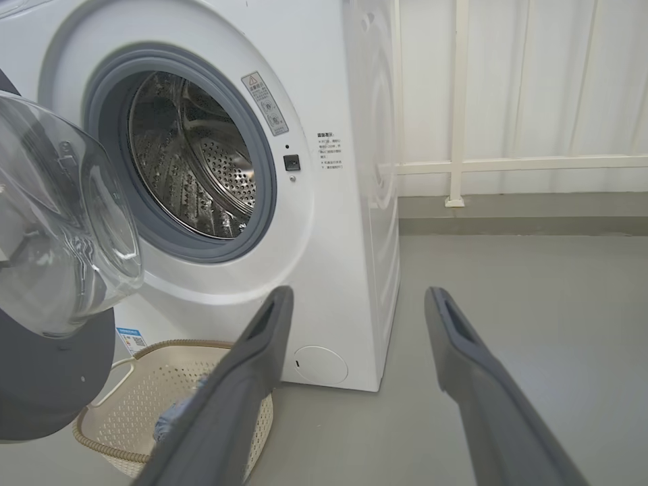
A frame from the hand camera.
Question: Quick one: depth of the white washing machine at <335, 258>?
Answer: ~490 mm

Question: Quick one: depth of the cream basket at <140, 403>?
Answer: ~619 mm

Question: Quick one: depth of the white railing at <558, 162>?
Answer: ~1029 mm

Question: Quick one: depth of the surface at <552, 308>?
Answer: ~750 mm

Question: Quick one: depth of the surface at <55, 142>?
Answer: ~364 mm

